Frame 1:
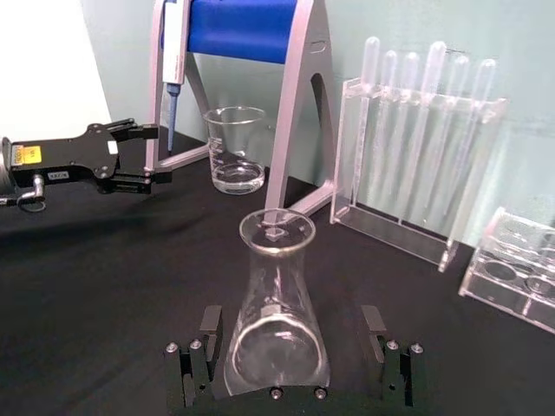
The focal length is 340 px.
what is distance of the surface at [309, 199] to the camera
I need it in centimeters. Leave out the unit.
50.0
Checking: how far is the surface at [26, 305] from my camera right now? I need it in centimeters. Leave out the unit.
34.5
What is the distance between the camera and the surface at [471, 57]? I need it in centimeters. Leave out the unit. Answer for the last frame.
35.0
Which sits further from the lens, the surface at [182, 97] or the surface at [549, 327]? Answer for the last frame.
surface at [182, 97]
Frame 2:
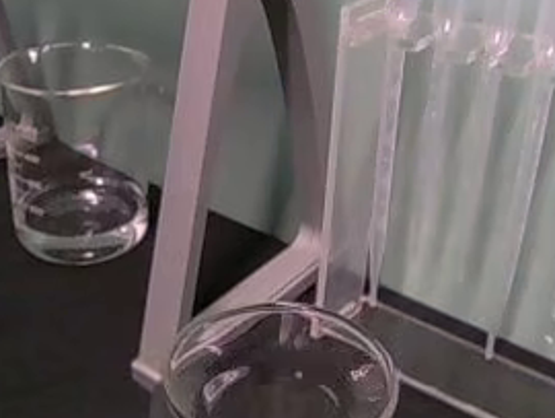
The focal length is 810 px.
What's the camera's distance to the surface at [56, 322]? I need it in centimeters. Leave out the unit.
44.9
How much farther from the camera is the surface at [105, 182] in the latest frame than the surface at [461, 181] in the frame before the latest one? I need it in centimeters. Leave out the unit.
8.1
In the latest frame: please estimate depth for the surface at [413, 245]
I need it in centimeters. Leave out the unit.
47.5
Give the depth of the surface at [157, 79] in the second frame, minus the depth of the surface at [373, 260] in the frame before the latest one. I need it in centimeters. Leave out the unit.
15.5
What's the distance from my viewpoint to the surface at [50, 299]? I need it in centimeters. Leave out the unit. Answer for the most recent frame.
46.7
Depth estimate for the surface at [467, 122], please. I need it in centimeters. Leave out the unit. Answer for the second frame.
41.9
